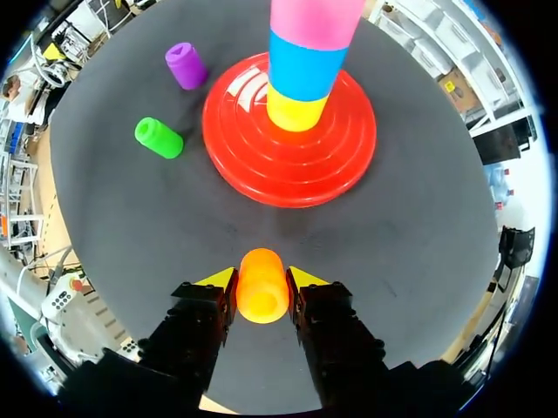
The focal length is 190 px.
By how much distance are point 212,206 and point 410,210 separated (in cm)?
20.7

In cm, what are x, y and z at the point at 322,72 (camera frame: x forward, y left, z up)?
(7.3, -2.7, 6.6)

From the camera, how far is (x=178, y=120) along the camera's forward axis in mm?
169

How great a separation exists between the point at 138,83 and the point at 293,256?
1.006 feet

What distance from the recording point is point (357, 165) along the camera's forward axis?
139 millimetres

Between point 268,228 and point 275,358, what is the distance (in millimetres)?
156

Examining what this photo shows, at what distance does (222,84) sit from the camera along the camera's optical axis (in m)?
0.146

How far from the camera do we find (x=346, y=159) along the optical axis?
13.9cm

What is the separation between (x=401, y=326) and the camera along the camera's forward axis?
148 mm

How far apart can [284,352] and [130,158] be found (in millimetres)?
286

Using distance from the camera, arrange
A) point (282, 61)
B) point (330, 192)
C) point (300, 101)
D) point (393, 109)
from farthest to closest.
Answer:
point (393, 109) → point (330, 192) → point (300, 101) → point (282, 61)

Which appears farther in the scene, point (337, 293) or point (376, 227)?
point (376, 227)

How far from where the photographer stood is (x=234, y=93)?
14.4 centimetres

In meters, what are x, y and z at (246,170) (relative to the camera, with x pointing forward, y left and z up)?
(0.141, 0.017, 0.026)

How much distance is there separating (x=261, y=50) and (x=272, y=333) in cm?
32.3

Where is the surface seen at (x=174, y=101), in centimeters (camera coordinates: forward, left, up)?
(17.0, 10.9, 11.9)

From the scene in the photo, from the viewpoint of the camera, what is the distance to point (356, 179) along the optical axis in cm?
14.0

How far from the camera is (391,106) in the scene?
0.532 ft

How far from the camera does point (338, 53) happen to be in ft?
0.193

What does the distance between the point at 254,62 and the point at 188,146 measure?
0.361 ft

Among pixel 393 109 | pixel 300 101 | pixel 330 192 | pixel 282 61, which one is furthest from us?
pixel 393 109

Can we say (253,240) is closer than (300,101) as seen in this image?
No

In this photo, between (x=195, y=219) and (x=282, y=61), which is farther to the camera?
(x=195, y=219)
